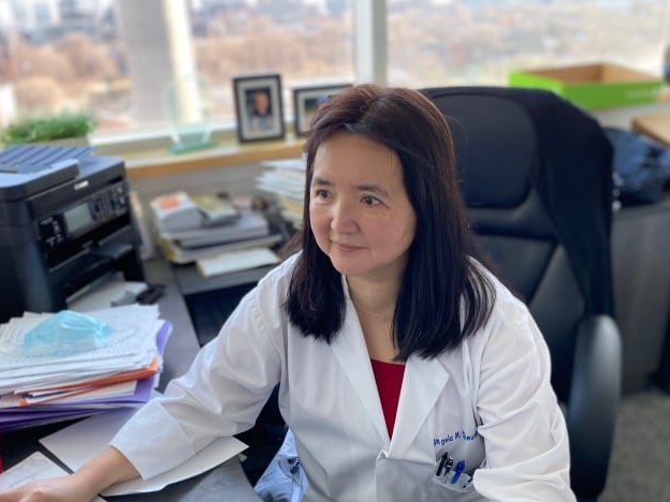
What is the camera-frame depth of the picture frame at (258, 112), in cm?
198.8
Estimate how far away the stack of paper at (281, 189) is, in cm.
172.6
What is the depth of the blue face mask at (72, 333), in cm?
106.7
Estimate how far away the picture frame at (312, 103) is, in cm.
202.7
